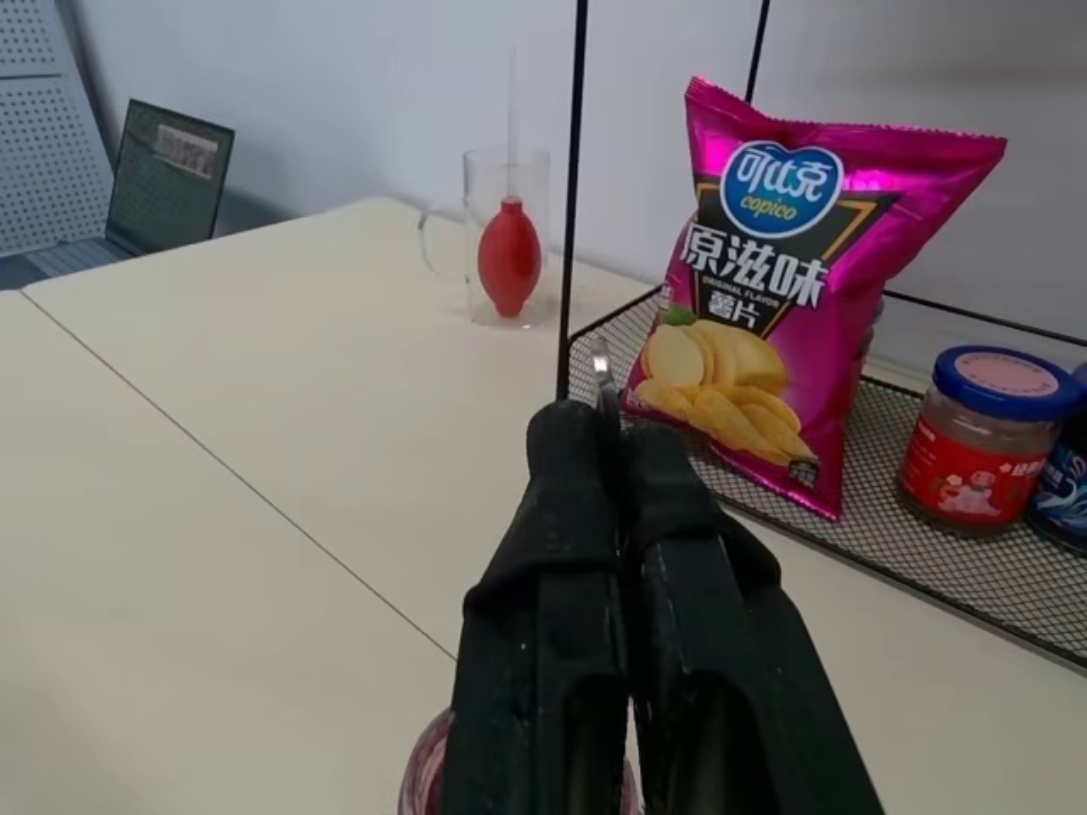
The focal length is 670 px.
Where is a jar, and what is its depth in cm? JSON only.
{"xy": [994, 408], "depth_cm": 30.7}
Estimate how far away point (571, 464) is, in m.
0.08
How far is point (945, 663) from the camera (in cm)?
28.1
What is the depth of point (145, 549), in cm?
32.2
